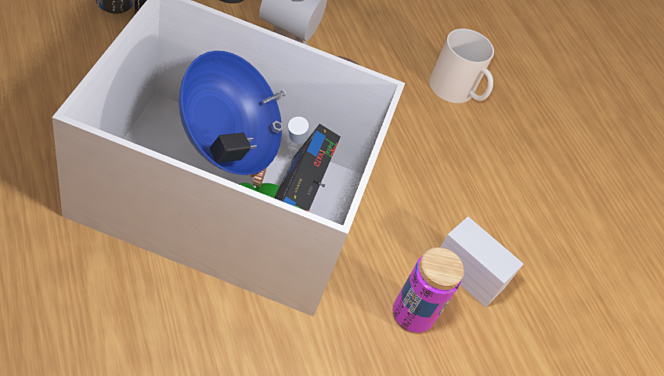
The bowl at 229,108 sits 117.1 centimeters from the camera.
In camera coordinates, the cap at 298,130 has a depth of 114.5 centimeters.
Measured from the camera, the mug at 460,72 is 141.0 centimeters away.
